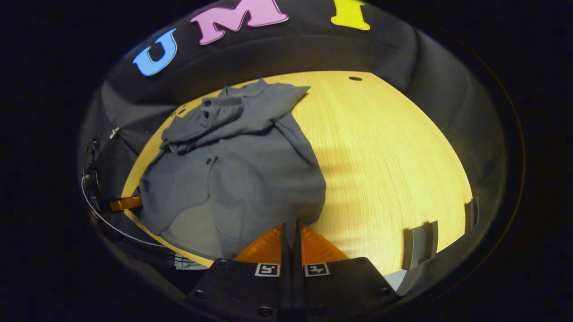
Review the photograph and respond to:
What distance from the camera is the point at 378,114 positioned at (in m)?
0.26

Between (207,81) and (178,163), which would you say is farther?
(207,81)

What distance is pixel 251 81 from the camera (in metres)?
0.56

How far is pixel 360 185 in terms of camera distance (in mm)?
178

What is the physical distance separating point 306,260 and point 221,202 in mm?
165

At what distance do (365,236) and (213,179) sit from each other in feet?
0.82

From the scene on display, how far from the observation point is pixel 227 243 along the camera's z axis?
0.15 meters

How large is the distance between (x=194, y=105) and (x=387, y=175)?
80.7 cm

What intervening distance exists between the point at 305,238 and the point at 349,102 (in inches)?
13.85

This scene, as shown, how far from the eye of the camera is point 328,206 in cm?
17.1

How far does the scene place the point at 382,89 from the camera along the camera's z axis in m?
0.34

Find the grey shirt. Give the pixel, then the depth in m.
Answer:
(250,174), 0.212 m

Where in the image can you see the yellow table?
(394, 152)

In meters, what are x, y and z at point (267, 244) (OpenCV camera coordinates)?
(-0.016, 0.071, 0.096)

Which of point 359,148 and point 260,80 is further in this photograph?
point 260,80

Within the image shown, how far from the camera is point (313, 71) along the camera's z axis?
519mm

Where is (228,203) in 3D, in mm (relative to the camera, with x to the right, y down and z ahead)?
(-86, 64, 191)

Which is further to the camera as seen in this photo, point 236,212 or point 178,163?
point 178,163

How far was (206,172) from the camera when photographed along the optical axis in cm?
23.9
